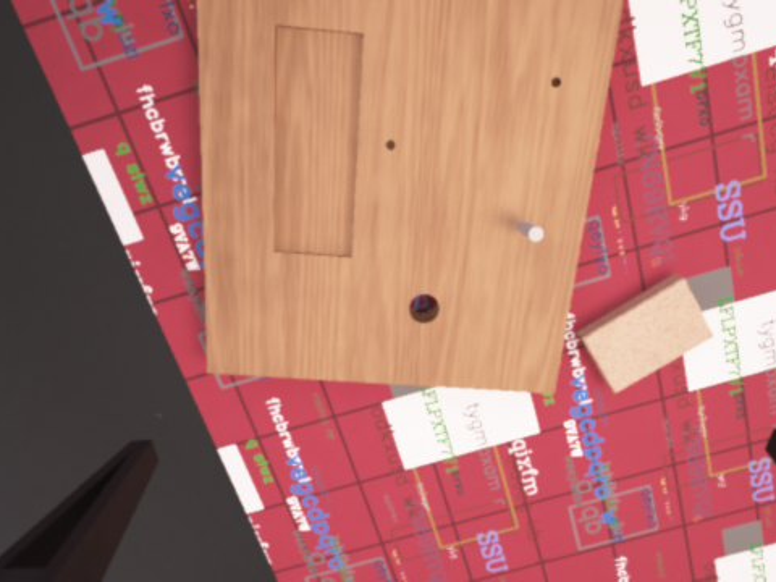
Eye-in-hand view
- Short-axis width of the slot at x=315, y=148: 3.8cm
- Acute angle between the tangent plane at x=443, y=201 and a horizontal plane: 0 deg
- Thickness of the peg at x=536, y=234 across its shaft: 0.6cm
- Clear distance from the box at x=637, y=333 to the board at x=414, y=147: 1.2cm
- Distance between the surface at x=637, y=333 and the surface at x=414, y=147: 15.2cm
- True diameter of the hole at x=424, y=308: 1.5cm
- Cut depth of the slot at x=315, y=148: 0.4cm
